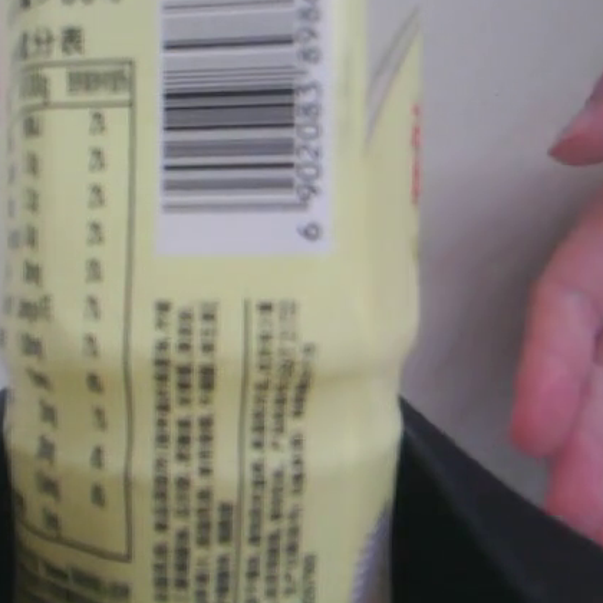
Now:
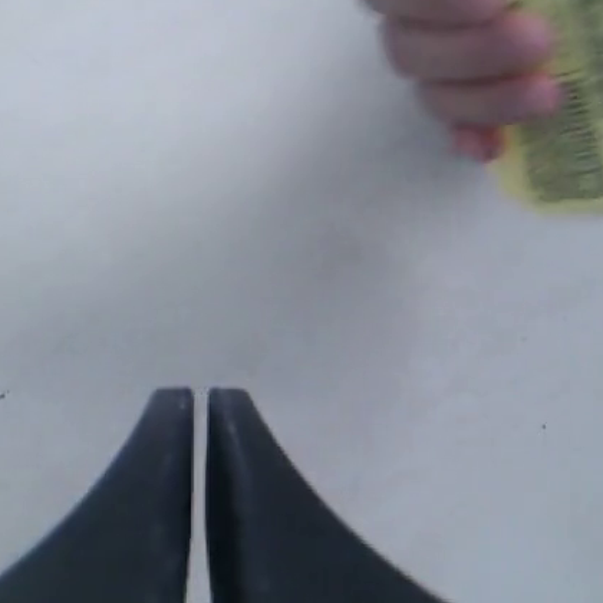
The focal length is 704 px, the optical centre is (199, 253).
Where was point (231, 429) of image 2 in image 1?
on the gripper
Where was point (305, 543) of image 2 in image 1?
on the gripper
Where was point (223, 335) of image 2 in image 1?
out of view
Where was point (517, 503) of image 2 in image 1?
out of view
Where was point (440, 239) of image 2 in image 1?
out of view
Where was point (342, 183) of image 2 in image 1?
out of view
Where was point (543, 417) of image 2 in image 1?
out of view
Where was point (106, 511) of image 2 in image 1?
on the gripper
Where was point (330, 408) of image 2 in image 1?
out of view
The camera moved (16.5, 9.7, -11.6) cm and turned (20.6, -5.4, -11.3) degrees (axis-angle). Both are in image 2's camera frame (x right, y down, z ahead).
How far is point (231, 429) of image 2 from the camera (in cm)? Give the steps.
Match in image 1: it moves with the camera, so can't triangulate
Estimated depth ≈ 9.9 cm
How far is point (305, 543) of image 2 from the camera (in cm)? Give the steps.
Match in image 1: it moves with the camera, so can't triangulate
Estimated depth ≈ 7.3 cm
